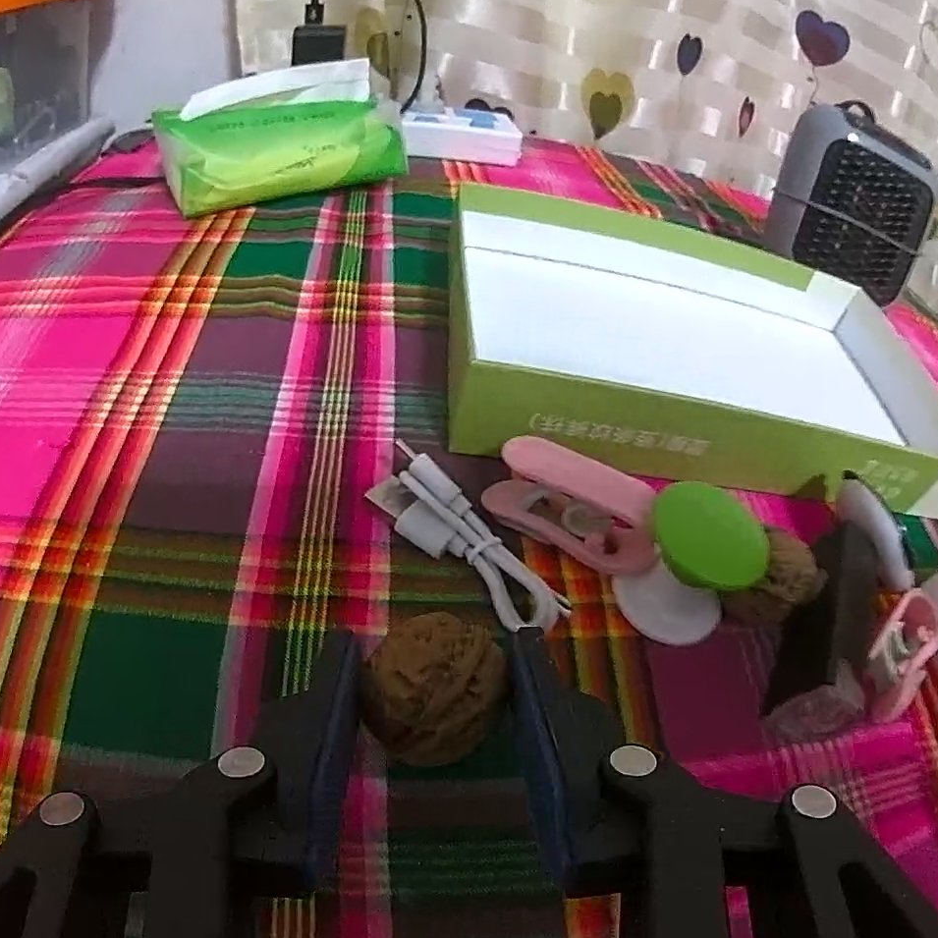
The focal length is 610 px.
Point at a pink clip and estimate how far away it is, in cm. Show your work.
Location: (568, 500)
Endpoints: (559, 548), (598, 462)
Apparent size = √((598 − 559)² + (548 − 462)²) = 94 px
True size ≈ 2.5 cm
Depth = focal length × true size / apparent size = 610 × 2.5 / 94 = 16.2 cm
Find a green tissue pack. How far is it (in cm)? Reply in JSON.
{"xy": [311, 128], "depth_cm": 30.0}
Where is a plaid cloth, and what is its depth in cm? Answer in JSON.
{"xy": [92, 526], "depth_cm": 15.1}
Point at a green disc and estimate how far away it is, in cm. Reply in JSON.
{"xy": [709, 535], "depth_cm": 13.8}
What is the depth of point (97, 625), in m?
0.13
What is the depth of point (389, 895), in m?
0.10
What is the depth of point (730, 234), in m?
0.39
